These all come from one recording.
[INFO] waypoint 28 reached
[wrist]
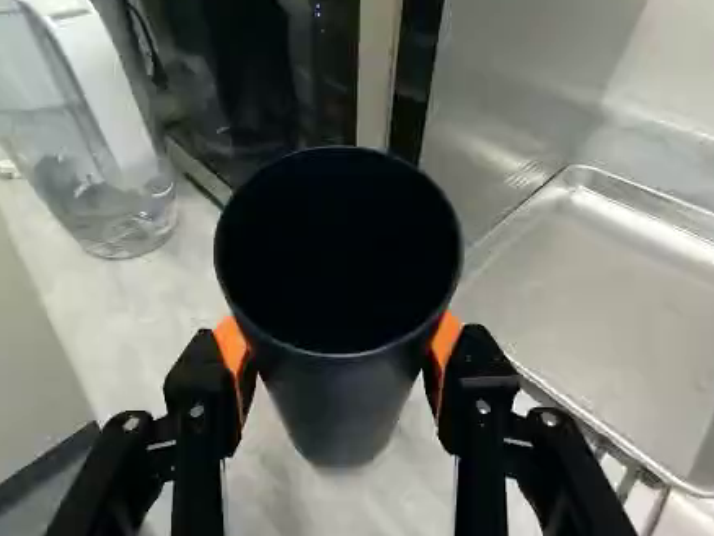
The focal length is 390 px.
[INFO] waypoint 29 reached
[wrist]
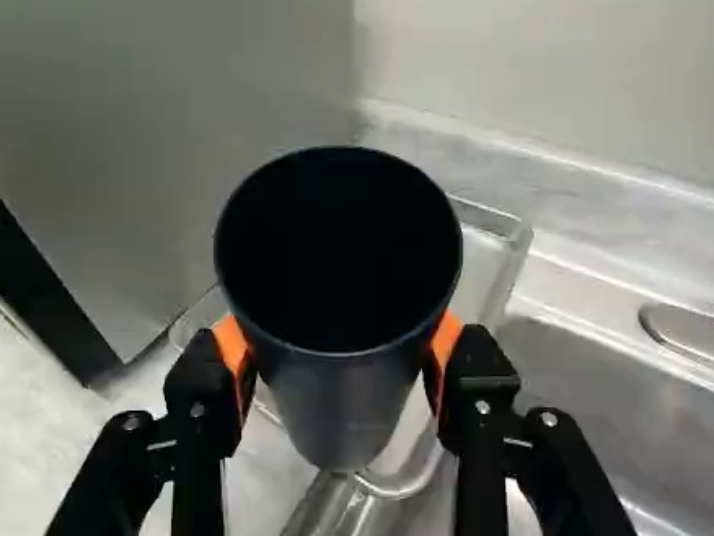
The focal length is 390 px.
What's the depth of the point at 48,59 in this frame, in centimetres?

16.5 centimeters

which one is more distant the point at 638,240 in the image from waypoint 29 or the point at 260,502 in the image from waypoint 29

The point at 638,240 in the image from waypoint 29

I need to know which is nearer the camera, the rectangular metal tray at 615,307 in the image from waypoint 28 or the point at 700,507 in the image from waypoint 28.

The point at 700,507 in the image from waypoint 28

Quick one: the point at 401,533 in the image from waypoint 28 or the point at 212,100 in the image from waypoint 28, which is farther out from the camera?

The point at 212,100 in the image from waypoint 28

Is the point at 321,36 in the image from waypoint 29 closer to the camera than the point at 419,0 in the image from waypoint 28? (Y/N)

N

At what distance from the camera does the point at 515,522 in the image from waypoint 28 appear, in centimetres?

26.0 centimeters

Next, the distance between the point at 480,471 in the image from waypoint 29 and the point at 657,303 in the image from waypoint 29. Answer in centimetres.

37.6 centimeters

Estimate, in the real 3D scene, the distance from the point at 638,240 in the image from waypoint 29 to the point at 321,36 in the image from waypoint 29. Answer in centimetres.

37.6 centimeters

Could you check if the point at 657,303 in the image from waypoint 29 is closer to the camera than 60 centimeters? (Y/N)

Y

